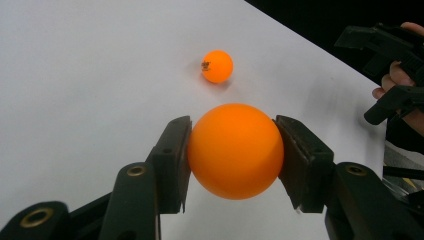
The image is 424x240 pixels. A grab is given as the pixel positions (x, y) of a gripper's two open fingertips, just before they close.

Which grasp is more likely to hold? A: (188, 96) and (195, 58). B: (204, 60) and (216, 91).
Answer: B

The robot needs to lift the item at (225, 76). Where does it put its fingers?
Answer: [[200, 58], [231, 91]]

